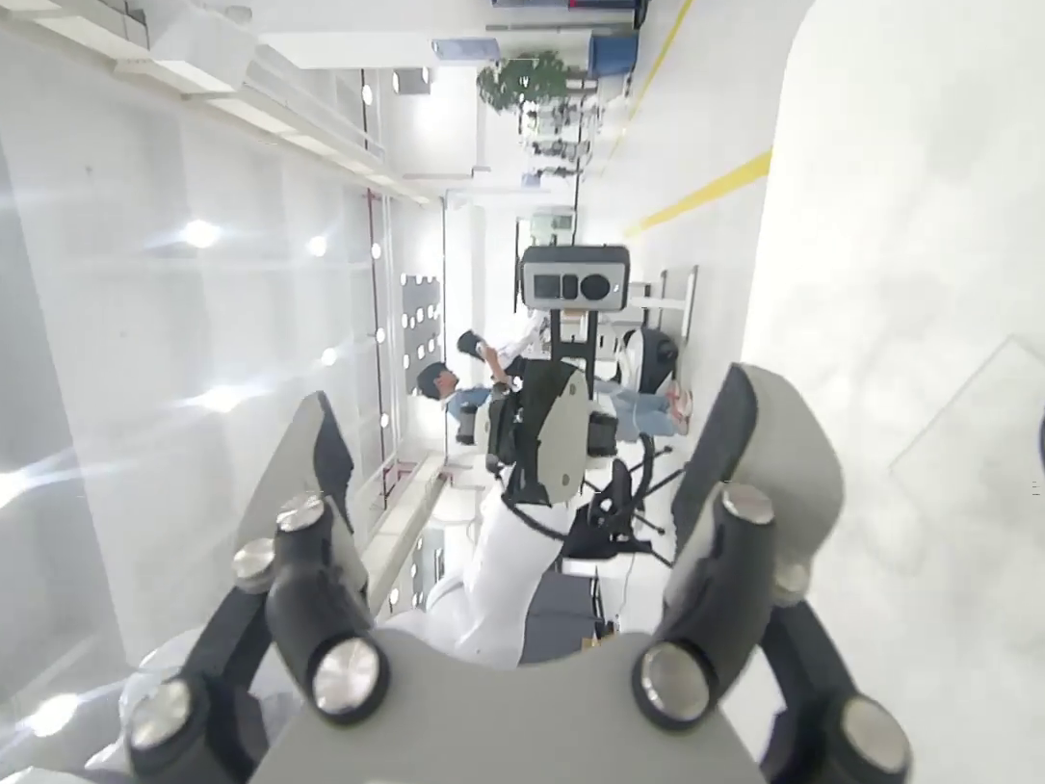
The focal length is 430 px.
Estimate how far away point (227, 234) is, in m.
4.82
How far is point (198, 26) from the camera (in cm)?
390.9
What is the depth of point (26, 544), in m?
3.45
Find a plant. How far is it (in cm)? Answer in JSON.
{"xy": [527, 79], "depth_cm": 519.0}
